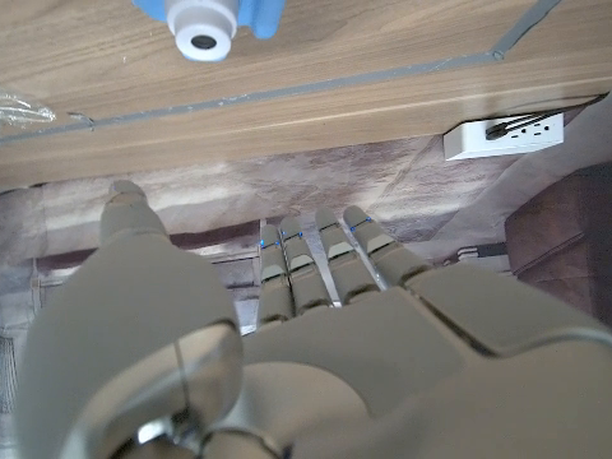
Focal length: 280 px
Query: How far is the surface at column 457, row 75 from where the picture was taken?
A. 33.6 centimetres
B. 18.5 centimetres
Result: A
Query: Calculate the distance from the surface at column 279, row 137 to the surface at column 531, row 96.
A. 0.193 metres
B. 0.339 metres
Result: B
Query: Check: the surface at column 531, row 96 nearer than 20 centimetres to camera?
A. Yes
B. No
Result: B
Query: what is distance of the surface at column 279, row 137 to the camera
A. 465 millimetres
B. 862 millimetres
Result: A
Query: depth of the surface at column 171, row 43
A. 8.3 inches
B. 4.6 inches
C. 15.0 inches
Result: A
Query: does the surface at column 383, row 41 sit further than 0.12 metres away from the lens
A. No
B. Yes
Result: B
